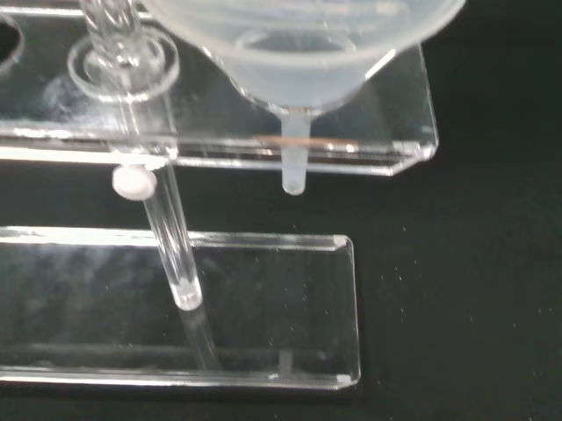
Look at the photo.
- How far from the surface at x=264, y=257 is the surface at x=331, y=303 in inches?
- 2.0 inches
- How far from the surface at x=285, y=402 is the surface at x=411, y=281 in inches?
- 4.2 inches
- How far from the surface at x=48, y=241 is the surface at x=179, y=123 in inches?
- 8.8 inches
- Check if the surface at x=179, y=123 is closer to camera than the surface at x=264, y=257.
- yes
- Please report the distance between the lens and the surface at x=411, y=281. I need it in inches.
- 13.2 inches
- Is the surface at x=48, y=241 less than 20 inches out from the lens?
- yes
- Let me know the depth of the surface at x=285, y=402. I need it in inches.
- 11.4 inches
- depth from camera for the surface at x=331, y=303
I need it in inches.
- 12.7 inches
